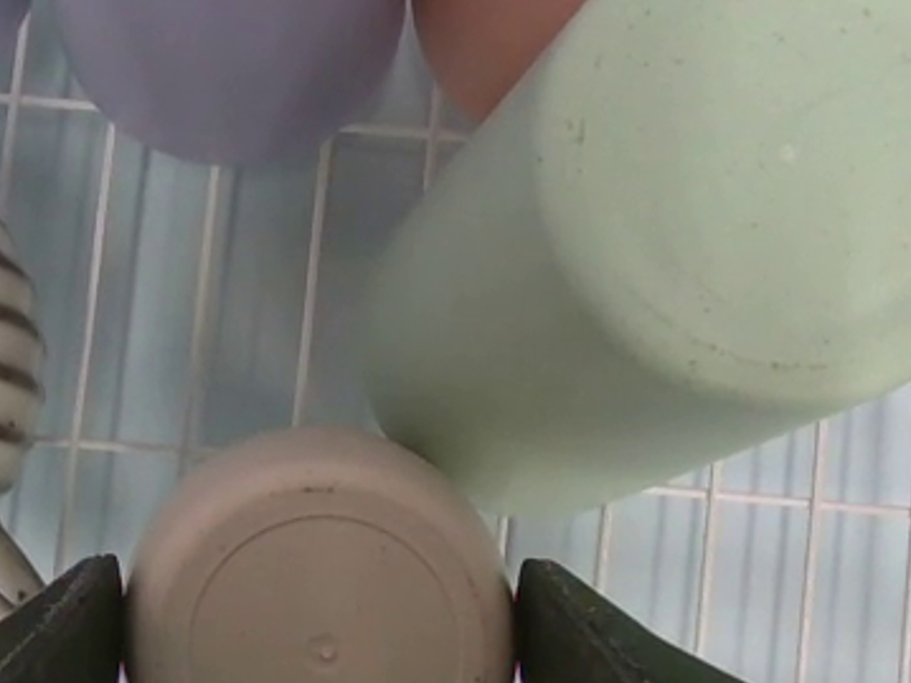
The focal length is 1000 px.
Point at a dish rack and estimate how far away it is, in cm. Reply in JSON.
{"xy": [907, 567], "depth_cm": 28.3}
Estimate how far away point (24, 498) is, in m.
0.275
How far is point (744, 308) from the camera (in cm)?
11.4
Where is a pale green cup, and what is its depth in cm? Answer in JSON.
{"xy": [737, 212], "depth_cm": 11.4}
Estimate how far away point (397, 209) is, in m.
0.283
